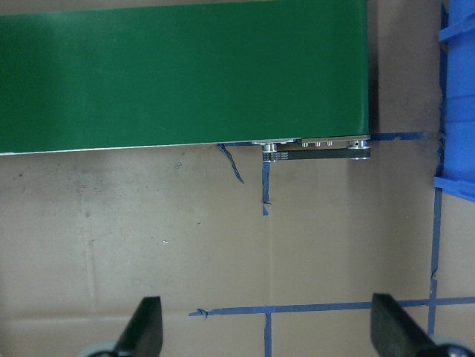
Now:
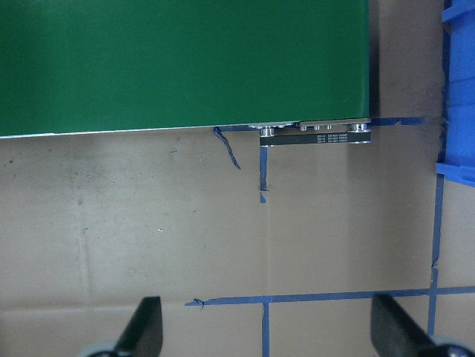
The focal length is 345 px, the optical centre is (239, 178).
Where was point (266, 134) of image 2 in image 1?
[268, 150]
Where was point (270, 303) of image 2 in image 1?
[272, 314]
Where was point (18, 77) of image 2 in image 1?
[30, 96]
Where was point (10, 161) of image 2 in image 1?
[20, 175]
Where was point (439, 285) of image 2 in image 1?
[438, 296]
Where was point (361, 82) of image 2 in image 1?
[360, 101]
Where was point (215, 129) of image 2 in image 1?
[219, 144]
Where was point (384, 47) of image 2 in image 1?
[383, 65]
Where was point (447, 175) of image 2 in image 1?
[445, 189]
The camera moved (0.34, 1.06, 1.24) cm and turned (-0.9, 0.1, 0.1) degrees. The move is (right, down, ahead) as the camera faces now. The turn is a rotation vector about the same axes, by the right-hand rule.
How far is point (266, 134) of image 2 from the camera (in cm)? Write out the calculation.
In image 1: (268, 150)
Lens distortion: small
Without the rotation = (268, 150) rotated by (0.9, -0.1, -0.1) degrees = (267, 144)
Disparity in y = 144 − 134 = 10 px
Pixels from centre = 144 − 178 = -34 px
Depth = (focal length × move down − pixels from centre × move ahead) / disparity = (345 × 1.06 − (-34) × 1.24) / 10 = (365.7 − (-42.16)) / 10 = 407.86 / 10 = 40.8 cm
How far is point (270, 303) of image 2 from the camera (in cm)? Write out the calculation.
In image 1: (272, 314)
Lens distortion: small
Without the rotation = (272, 314) rotated by (0.9, -0.1, -0.1) degrees = (271, 308)
Disparity in y = 308 − 303 = 5 px, too small to triangulate
Estimated depth ≈ 48.2 cm
